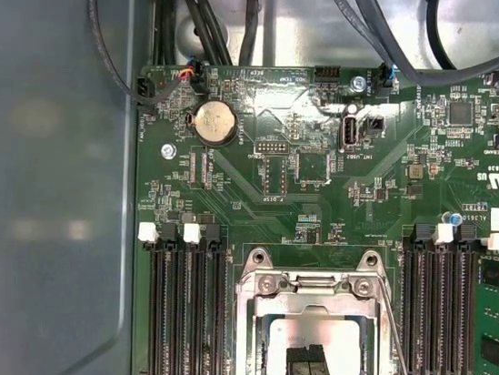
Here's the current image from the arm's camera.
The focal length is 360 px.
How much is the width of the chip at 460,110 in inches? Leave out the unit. 0.4
